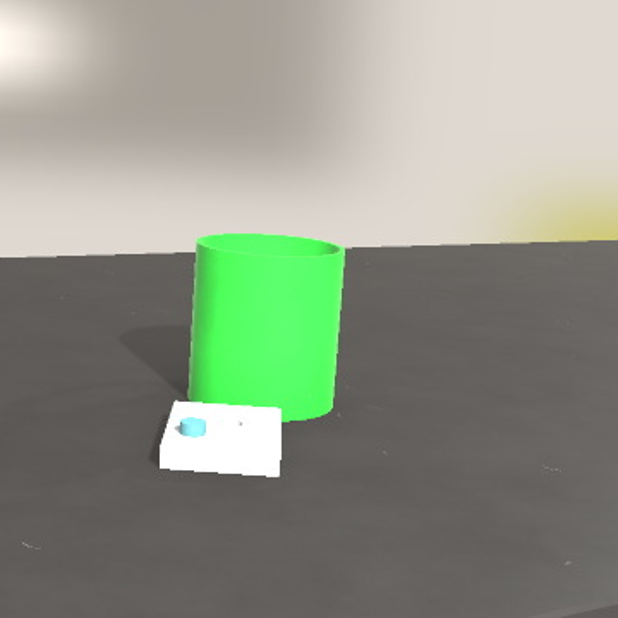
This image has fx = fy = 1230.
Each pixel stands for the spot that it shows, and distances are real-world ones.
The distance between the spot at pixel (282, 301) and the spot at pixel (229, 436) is 0.10 m.
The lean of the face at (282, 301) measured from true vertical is 0 deg.
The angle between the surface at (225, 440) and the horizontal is 1 deg.
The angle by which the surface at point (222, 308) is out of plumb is 0 deg.
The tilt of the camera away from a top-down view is 79 deg.
